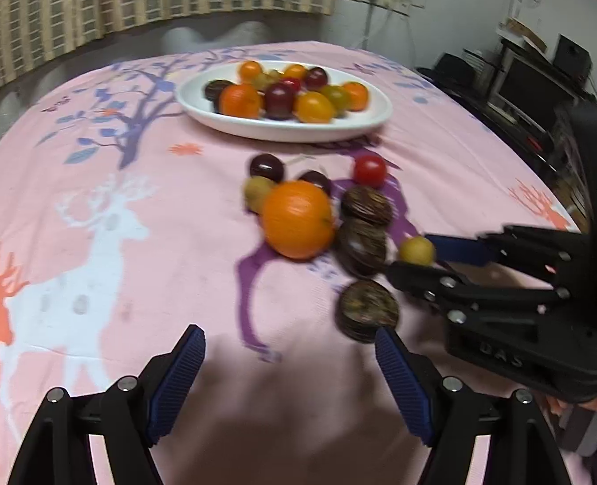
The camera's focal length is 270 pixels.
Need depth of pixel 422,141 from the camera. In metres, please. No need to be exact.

I'd estimate 0.28 meters.

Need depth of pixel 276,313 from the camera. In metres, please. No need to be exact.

I'd estimate 0.15 meters.

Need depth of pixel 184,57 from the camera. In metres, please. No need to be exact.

I'd estimate 0.43 meters.

